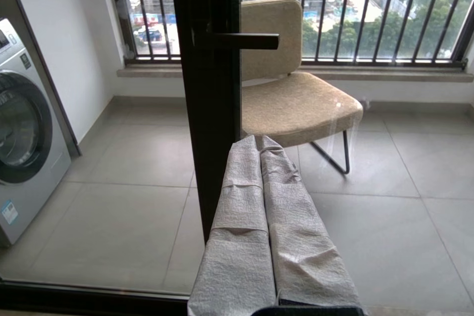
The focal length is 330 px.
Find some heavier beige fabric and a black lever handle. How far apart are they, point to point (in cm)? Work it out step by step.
Heavier beige fabric: at (270, 16), depth: about 160.8 cm
Black lever handle: at (233, 40), depth: about 43.9 cm
Offset across the image: about 62.7 cm
Depth offset = 160.8 - 43.9 = 116.9 cm
Straight-line distance = sqrt(offset across the image^2 + depth offset^2) = sqrt(62.7^2 + 116.9^2) = 132.7 cm
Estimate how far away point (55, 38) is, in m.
1.640
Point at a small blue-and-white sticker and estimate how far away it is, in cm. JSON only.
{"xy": [9, 212], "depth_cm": 136.8}
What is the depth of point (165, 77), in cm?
213.1
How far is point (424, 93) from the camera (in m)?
2.032
